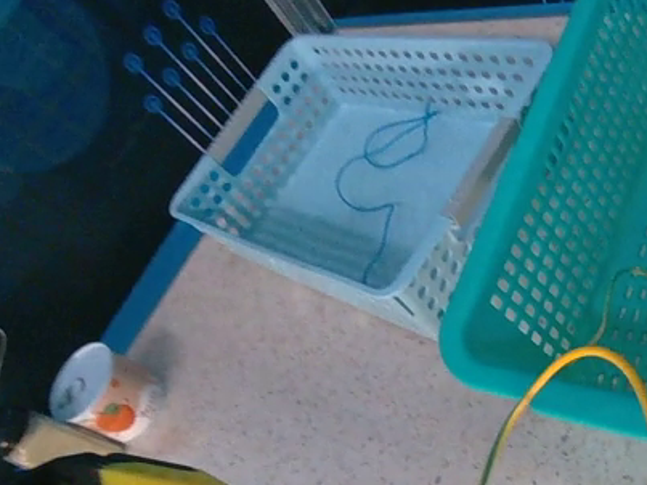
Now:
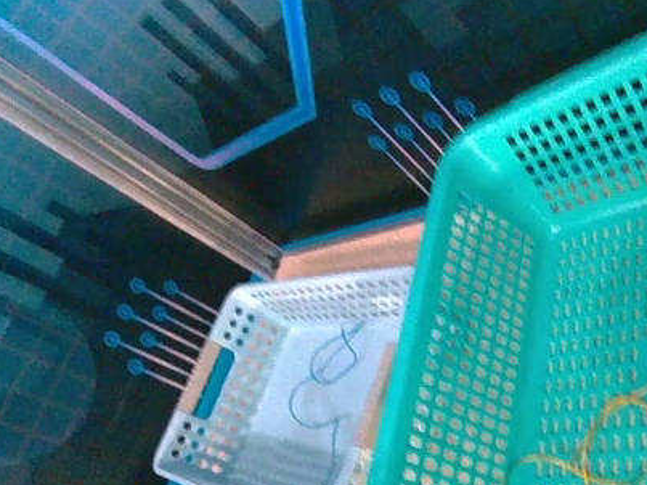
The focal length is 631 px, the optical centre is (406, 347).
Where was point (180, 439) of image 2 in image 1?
[204, 188]
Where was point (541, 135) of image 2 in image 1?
out of view
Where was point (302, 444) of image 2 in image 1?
[341, 225]
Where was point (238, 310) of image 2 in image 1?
[293, 64]
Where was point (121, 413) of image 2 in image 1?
[128, 151]
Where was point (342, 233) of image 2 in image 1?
[417, 16]
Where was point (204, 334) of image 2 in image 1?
[234, 89]
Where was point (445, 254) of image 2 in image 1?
[597, 30]
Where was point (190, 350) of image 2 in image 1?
[213, 105]
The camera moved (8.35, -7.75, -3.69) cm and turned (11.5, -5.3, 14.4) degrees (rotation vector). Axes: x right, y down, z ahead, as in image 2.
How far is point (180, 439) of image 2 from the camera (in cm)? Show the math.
In image 1: (204, 188)
Lens distortion: small
With the camera's turn undone = (204, 188) rotated by (-11.5, 5.3, -14.4) degrees = (254, 364)
Disparity in y = 364 − 439 = -75 px
Pixels from centre = 364 − 347 = 17 px
Depth = (focal length × move down − pixels from centre × move ahead) / disparity = (631 × (-7.75) − 17 × (-3.69)) / (-75) = (-4890.25 − (-62.73)) / (-75) = -4827.52 / (-75) = 64.4 cm
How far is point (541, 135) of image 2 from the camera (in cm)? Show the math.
In image 1: out of view, so can't triangulate
Estimated depth ≈ 44.7 cm
